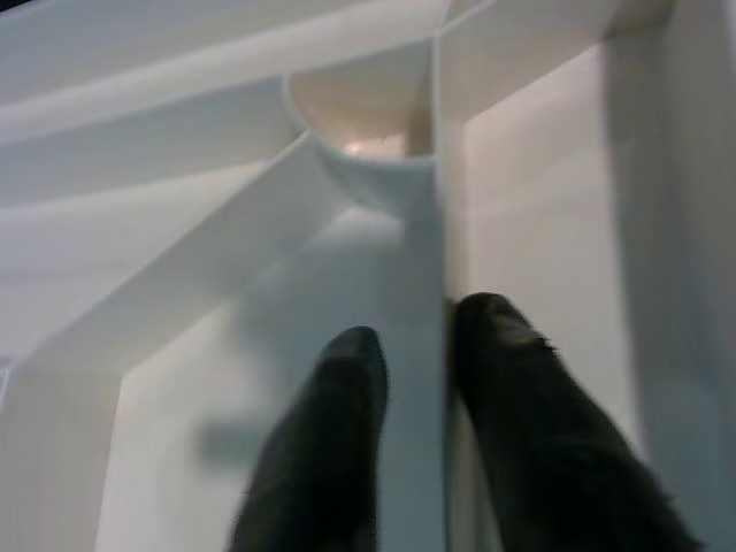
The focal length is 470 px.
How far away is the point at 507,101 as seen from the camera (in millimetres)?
129

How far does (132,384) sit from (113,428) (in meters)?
0.017

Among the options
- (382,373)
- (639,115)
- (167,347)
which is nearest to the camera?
(382,373)

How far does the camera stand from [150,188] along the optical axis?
171mm

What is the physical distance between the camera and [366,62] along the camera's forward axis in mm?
114

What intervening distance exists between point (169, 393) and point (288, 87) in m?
0.102

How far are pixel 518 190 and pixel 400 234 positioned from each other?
3.2 centimetres

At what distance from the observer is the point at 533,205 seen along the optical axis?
11.8 cm

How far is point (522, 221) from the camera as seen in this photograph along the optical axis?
0.118m

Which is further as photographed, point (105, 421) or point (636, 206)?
point (105, 421)

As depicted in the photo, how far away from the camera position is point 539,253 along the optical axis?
11.4 centimetres

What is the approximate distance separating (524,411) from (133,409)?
138 mm

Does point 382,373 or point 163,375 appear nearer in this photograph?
point 382,373

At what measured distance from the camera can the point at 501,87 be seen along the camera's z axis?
0.411 feet

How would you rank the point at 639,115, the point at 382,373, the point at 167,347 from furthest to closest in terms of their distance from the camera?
the point at 167,347 > the point at 639,115 > the point at 382,373

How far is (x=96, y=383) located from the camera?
0.154 m

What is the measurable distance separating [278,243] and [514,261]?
67 mm

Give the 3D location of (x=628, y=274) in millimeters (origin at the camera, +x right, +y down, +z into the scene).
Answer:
(58, -1, 104)

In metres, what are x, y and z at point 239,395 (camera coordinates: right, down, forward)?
(-0.039, 0.036, 0.140)

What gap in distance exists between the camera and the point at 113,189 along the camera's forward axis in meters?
0.176

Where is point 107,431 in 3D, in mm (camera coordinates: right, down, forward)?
(-89, 53, 158)

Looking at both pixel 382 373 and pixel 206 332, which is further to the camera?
pixel 206 332

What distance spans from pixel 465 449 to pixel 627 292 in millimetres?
51
